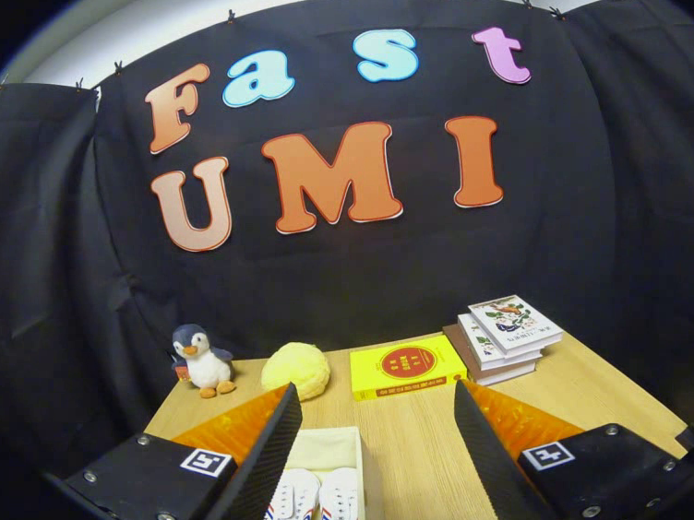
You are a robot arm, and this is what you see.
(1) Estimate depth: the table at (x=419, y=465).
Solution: Somewhere near 39.1 centimeters.
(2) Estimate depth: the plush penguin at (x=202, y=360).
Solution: Somewhere near 68.8 centimeters.
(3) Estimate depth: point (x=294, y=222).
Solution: Somewhere near 85.3 centimeters.
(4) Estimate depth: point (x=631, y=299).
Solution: Somewhere near 81.4 centimeters.
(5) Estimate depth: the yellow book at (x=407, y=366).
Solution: Somewhere near 65.1 centimeters.
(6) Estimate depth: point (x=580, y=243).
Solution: Somewhere near 80.9 centimeters.
